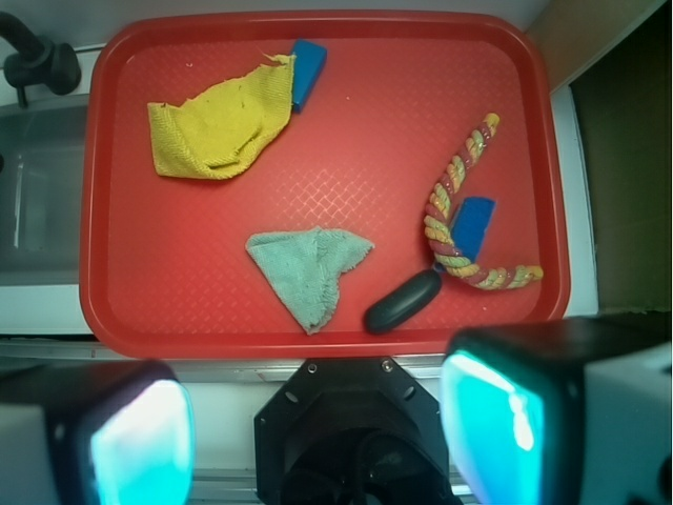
Report the depth value at pixel <135, 286>. Answer in a sentence. Answer: It's about 282 mm away.
How much distance separates the camera from the blue block seen at <307, 73>? Tell me briefly. Answer: Roughly 291 mm from the viewpoint.
How far does the camera sit from pixel <231, 329>? Tell me briefly. Answer: About 280 mm.
How far is the yellow cloth seen at <215, 133> from me, looking through this camera? Answer in a sentence. Answer: It's roughly 288 mm from the lens.
Depth estimate for the pale blue cloth seen at <309, 269>, please. Tell me briefly. Answer: Maybe 275 mm.
How far is pixel <512, 180> from me, looking through this camera? Tell me briefly. Answer: 297 mm.
